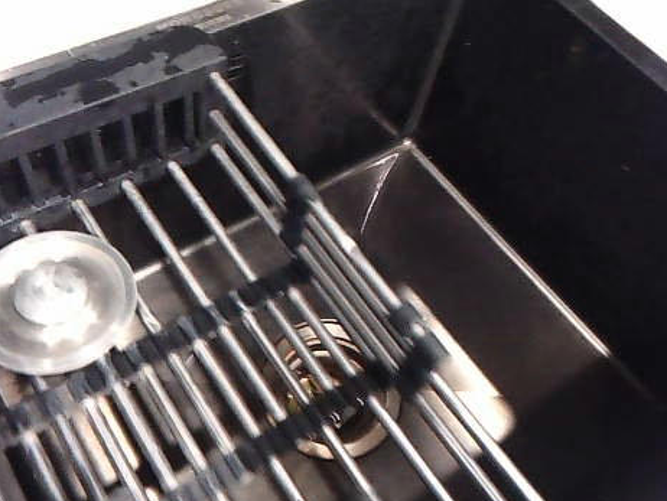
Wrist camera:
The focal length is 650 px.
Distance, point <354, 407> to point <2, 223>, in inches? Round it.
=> 9 in.
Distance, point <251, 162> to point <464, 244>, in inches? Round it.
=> 10 in.
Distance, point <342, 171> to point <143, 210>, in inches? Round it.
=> 10 in.
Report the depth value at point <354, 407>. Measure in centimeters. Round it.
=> 36 cm.
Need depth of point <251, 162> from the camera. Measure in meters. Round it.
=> 0.39 m.
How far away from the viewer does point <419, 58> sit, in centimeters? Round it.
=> 55 cm.
